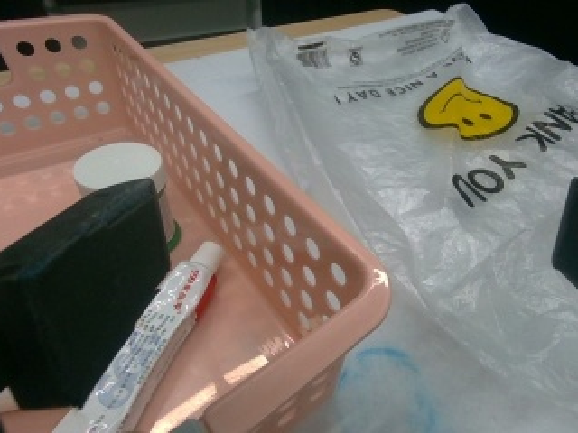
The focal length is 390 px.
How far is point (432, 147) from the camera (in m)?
0.32
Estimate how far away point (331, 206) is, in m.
0.27
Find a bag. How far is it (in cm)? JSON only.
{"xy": [443, 127], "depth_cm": 34.5}
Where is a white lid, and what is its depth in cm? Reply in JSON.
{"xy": [125, 161], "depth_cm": 19.5}
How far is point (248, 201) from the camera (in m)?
0.18
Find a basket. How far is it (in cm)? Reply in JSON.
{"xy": [89, 94], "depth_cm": 27.9}
